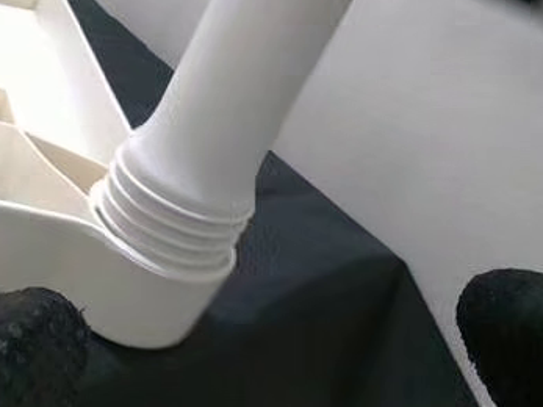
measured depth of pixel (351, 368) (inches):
15.7
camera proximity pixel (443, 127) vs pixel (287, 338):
pixel (287, 338)
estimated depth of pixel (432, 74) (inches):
17.5
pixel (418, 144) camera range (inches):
17.8
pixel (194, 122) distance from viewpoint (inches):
9.6
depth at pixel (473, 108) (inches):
16.9
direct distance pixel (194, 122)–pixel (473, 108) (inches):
9.7
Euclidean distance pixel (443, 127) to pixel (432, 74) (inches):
1.4
